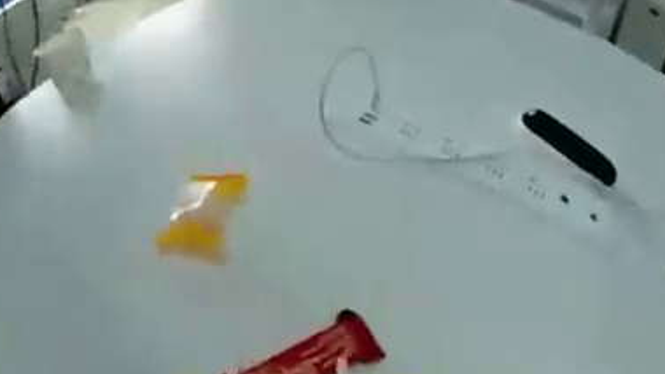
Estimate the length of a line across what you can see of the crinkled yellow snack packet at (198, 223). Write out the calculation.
Real span ≈ 6.5 cm
Endpoints: (188, 255), (215, 174)
Span in pixels = √((215 - 188)² + (255 - 174)²) = 85 px
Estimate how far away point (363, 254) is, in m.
0.25
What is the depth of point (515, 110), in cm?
34.3
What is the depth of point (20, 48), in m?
1.50
